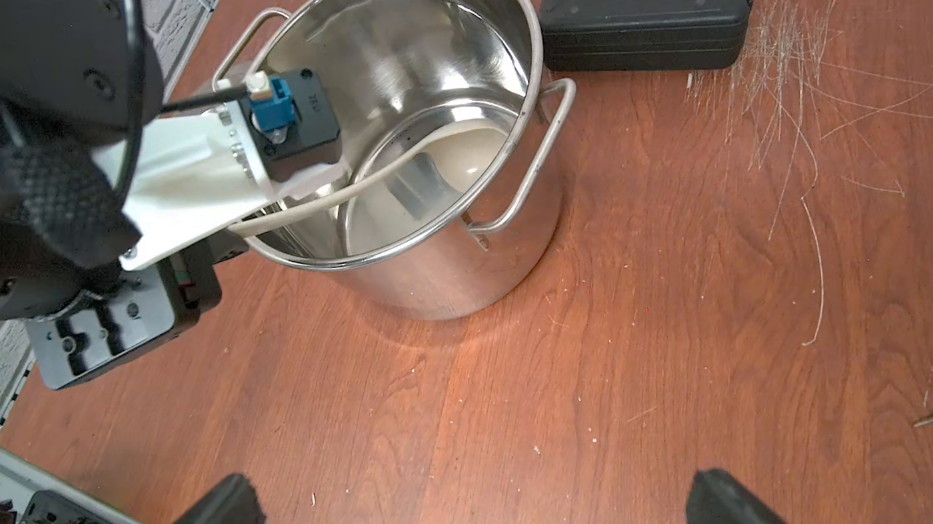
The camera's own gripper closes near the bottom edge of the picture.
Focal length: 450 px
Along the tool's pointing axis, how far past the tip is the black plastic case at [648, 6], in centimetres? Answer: The fingertips would draw level with the black plastic case at [648, 6] after a forward move of 39.9 cm.
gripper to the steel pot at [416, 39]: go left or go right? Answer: For alignment with the steel pot at [416, 39], the direction of travel is left.
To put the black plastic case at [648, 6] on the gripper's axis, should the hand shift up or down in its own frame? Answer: To aim directly at the black plastic case at [648, 6], the end effector must shift, in its own frame, up.
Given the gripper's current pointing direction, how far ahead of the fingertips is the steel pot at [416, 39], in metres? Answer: Looking down the gripper's axis, the fingertips are behind the steel pot at [416, 39] by 0.413 m.
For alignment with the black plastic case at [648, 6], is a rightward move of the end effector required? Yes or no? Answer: Yes.
